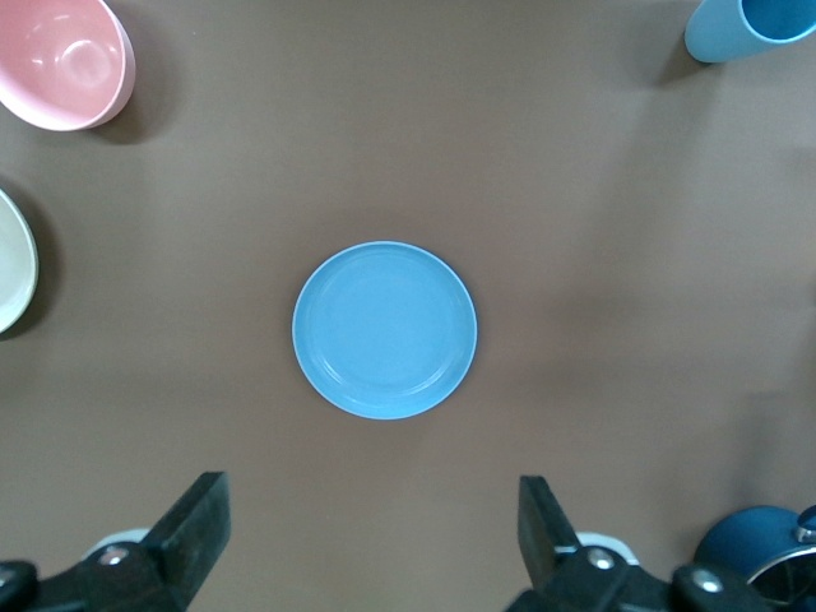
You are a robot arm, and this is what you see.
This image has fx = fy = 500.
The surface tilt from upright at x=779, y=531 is 3°.
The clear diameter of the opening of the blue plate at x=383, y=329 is 18.5 cm.
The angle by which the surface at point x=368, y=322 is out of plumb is 89°.
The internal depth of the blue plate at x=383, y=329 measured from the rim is 1.2 cm.
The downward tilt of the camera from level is 78°.
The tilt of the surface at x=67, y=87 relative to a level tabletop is 8°.
